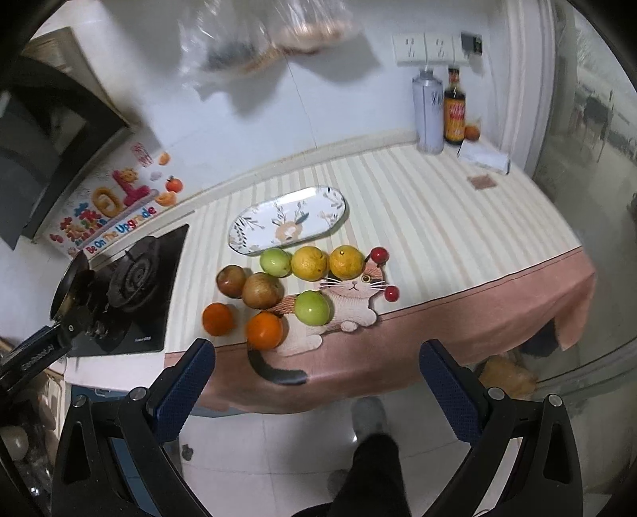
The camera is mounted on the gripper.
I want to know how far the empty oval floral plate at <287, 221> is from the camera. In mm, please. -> 560 millimetres
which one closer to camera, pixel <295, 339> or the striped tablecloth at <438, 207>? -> Pixel <295, 339>
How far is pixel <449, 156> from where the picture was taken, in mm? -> 564 millimetres
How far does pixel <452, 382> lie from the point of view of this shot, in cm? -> 7.6 centimetres
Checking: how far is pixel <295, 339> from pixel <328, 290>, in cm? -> 10.4 centimetres
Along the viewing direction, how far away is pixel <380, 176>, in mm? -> 577 millimetres
